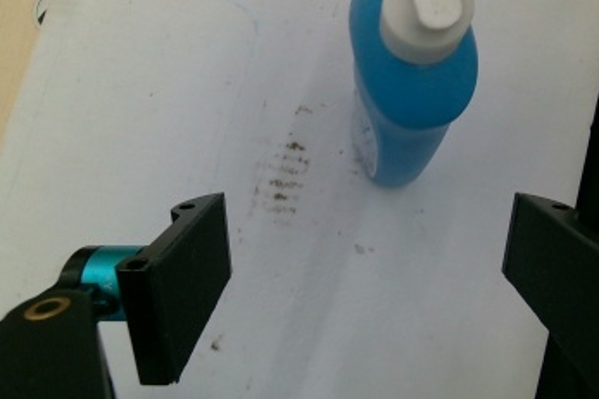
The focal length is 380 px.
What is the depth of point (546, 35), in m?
0.32
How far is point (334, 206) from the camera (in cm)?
31.7
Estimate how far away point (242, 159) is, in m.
0.33
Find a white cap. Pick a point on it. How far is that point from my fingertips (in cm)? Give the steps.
Where the fingertips would meet: at (367, 232), depth ≈ 11.4 cm
White cap: at (425, 25), depth ≈ 12.3 cm
Ahead = object depth - fingertip depth = 12.3 - 11.4 = 0.9 cm
Right of the fingertips ≈ 2.0 cm
Down from the fingertips ≈ -6.8 cm
Straight-line distance = √(ahead² + right² + down²) = √(0.9² + 2.0² + (-6.8)²) = 7.1 cm
